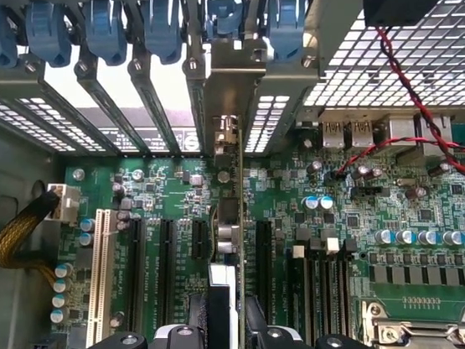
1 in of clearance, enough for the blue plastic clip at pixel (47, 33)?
Yes.

